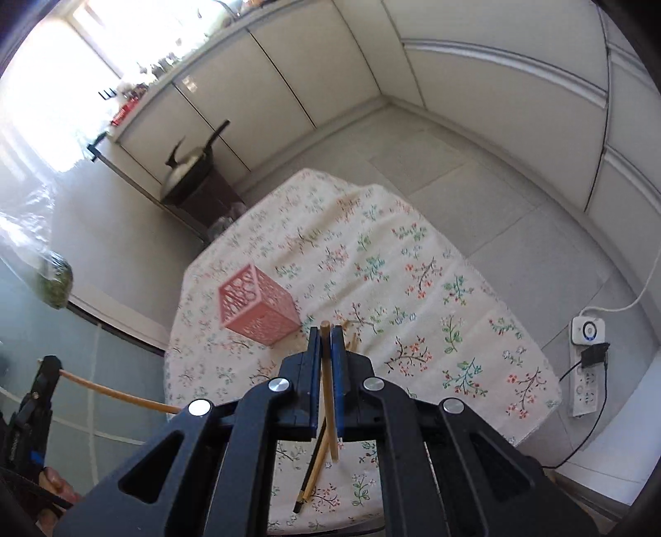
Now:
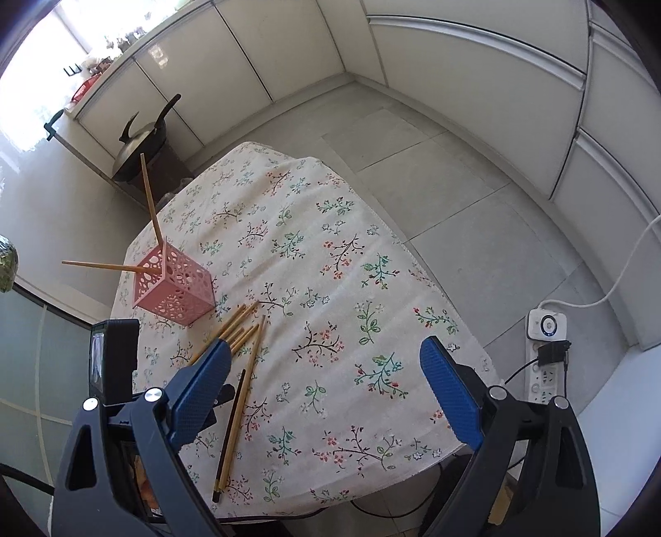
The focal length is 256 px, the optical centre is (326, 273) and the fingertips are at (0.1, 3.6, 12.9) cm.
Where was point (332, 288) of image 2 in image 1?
[417, 306]
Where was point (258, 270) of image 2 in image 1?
[344, 292]
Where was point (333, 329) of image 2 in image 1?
[421, 341]
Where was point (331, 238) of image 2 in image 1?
[411, 262]
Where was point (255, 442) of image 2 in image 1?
[347, 450]
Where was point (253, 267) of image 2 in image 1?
[339, 290]
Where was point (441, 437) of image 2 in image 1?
[515, 426]
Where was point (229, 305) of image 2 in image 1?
[316, 325]
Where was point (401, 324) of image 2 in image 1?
[479, 334]
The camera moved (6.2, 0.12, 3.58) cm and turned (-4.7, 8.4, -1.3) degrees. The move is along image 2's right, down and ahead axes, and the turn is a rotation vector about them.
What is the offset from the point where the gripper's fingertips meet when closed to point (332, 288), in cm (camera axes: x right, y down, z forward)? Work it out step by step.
Match in image 1: (417, 306)
Lens distortion: too large to triangulate
Depth: about 28.6 cm
Right of the camera = (x - centre x) * depth / focal length = (332 - 326) * 28.6 / 256 = 0.7 cm
Down from the camera = (y - centre y) * depth / focal length = (288 - 273) * 28.6 / 256 = 1.7 cm
From the fingertips = (right, down, depth) - fingertips = (0.7, 1.7, 28.6) - (0.1, 3.6, 12.9) = (0.6, -1.9, 15.7) cm
Would the fingertips close on that exact spot? no
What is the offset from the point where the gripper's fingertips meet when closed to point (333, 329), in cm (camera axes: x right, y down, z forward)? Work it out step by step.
Match in image 1: (421, 341)
Lens distortion: too large to triangulate
Depth: about 26.5 cm
Right of the camera = (x - centre x) * depth / focal length = (333 - 326) * 26.5 / 256 = 0.7 cm
Down from the camera = (y - centre y) * depth / focal length = (329 - 273) * 26.5 / 256 = 5.8 cm
From the fingertips = (right, down, depth) - fingertips = (0.7, 5.8, 26.5) - (0.1, 3.6, 12.9) = (0.6, 2.2, 13.6) cm
Would the fingertips close on that exact spot? no
